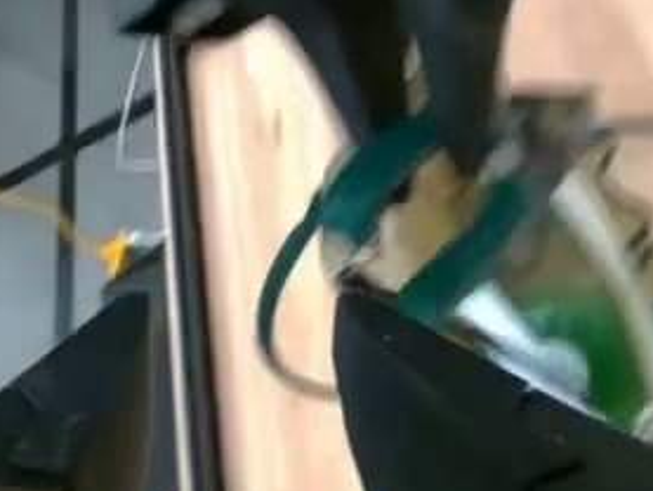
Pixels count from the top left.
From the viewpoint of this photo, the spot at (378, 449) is 93 mm away.
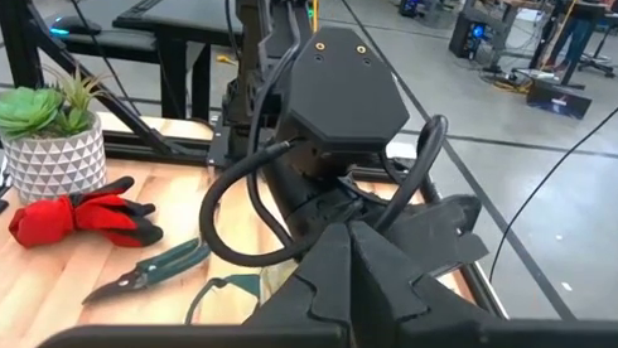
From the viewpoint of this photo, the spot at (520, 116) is 3694 mm away.
